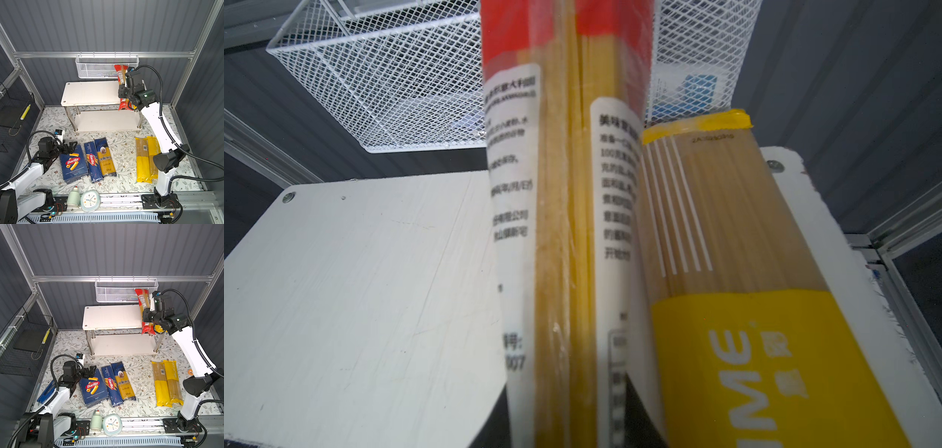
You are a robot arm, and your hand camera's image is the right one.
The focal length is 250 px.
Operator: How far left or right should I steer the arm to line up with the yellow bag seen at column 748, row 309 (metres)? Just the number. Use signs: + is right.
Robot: 0.082
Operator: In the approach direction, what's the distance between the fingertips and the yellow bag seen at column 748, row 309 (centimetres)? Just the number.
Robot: 2.1
